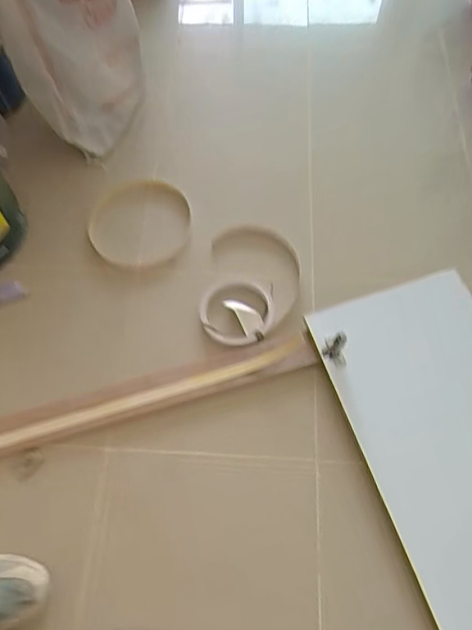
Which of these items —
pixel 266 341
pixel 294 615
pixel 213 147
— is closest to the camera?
pixel 294 615

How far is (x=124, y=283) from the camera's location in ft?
3.922

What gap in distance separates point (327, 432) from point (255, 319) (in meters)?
0.279

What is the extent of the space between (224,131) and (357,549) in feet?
4.270

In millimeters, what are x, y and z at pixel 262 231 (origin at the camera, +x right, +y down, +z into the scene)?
(63, -196, 1135)

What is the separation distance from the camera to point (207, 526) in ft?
3.067

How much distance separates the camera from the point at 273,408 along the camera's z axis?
98.3 cm

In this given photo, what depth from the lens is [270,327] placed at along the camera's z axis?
107.4 centimetres

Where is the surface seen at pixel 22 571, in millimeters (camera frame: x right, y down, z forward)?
(-369, 443, 834)

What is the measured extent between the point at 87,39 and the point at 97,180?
0.335 metres

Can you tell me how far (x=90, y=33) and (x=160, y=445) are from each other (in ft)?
3.270

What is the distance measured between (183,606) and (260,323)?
56.4 centimetres

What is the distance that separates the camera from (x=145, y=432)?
0.965 m

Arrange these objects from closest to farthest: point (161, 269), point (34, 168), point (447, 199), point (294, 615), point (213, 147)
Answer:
1. point (294, 615)
2. point (161, 269)
3. point (34, 168)
4. point (213, 147)
5. point (447, 199)

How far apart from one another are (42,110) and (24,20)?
0.210 metres

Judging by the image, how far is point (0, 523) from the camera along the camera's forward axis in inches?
36.06

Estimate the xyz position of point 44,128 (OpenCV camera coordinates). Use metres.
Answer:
(-0.501, -0.488, 1.262)

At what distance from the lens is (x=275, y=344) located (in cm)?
104.1

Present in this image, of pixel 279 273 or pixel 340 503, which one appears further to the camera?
pixel 279 273

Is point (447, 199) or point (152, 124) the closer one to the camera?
point (152, 124)

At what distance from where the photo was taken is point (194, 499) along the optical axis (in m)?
0.943

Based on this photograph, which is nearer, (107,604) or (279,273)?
(107,604)

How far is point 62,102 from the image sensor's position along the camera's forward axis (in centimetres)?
118.8
